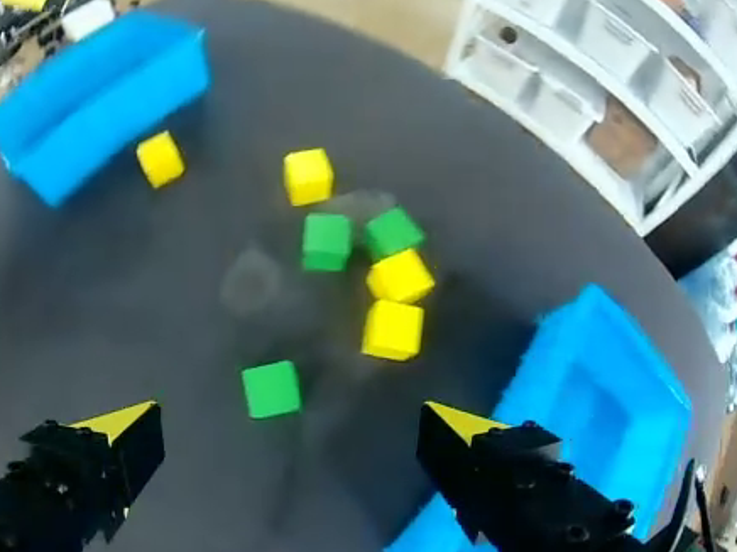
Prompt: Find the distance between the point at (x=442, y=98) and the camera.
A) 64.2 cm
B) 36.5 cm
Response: B

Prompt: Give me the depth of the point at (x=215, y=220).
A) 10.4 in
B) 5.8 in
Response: A

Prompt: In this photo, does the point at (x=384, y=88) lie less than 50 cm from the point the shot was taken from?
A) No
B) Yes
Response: B

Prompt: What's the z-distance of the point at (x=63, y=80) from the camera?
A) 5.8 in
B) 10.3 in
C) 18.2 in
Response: B

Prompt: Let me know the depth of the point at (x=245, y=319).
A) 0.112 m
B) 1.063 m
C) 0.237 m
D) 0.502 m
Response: C

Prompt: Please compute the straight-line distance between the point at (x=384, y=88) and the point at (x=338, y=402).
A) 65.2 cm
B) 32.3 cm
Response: B

